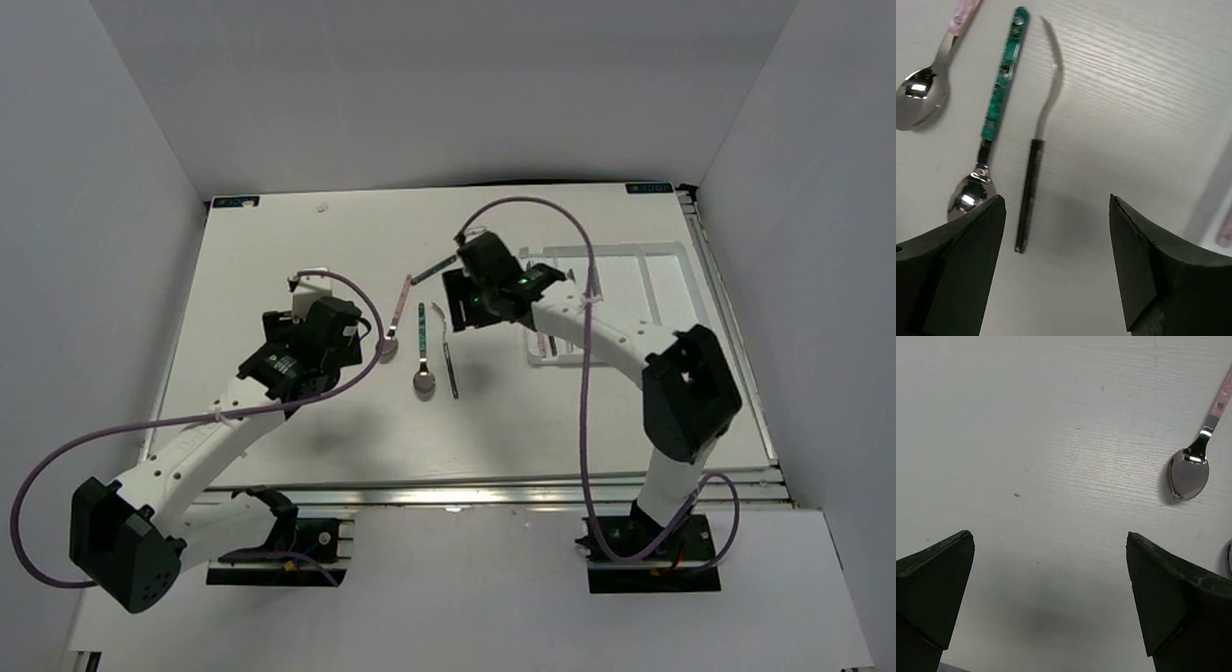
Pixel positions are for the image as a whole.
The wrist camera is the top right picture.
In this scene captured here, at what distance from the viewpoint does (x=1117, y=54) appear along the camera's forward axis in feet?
0.757

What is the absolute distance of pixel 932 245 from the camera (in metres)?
0.080

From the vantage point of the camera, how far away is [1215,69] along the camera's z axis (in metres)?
0.223

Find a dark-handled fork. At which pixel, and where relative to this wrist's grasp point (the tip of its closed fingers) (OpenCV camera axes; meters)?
(1030, 189), offset (-0.028, 0.001, 0.109)

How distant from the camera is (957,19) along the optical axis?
9.31 inches

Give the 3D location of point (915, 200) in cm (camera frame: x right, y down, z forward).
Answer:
(-15.4, 3.4, 28.4)

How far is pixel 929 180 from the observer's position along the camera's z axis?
27.7cm

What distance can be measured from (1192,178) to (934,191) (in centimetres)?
24.8

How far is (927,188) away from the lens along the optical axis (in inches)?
10.99

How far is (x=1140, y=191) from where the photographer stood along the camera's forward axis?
0.823 ft

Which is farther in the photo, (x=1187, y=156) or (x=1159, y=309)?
(x=1187, y=156)

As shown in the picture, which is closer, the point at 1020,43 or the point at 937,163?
the point at 1020,43

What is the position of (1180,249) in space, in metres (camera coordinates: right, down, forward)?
(0.033, 0.023, 0.077)

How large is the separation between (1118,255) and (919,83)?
22.2 centimetres

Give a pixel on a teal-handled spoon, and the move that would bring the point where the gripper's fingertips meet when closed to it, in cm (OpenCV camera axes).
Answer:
(1002, 91), offset (-5.0, -8.6, 9.1)

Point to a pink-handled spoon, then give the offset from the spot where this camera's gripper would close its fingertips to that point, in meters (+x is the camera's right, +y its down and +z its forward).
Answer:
(921,91), offset (-0.120, -0.085, 0.090)

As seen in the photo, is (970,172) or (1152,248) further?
(970,172)

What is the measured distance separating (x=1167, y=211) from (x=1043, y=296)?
0.505ft

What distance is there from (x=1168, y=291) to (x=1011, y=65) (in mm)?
221

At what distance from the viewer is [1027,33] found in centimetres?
23.7
